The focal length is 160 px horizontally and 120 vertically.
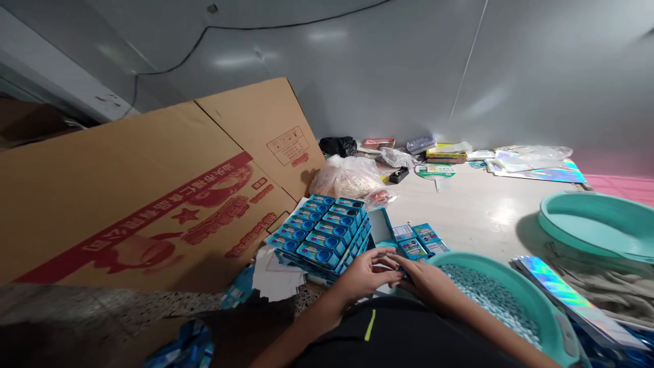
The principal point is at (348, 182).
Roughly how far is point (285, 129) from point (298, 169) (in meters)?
0.271

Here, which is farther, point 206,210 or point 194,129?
point 206,210

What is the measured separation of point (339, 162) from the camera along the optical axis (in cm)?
84.3

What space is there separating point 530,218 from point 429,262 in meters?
0.566

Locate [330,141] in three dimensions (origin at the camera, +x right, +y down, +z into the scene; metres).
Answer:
(-0.143, -0.431, 1.278)

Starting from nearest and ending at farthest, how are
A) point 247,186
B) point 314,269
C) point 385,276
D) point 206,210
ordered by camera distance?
1. point 385,276
2. point 314,269
3. point 206,210
4. point 247,186

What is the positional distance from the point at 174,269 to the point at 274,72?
152.3cm

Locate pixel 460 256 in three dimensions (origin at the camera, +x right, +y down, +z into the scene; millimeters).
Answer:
(357, 315, 523)

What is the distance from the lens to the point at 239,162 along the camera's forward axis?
23.86 inches

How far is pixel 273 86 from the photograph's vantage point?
62.4 centimetres

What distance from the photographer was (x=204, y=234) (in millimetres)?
570

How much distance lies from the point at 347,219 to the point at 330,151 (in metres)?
0.931

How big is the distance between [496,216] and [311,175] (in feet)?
3.177

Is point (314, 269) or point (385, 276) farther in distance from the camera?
point (314, 269)

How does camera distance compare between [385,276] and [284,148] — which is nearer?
[385,276]

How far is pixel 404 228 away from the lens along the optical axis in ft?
2.356

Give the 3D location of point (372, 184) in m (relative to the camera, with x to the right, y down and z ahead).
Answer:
(0.131, 0.018, 0.920)

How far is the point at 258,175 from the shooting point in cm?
68.5

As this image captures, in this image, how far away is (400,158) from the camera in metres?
1.056

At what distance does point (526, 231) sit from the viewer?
66.2 cm

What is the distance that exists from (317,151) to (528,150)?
1224 mm

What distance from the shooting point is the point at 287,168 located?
2.674ft

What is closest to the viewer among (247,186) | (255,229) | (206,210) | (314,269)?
(314,269)
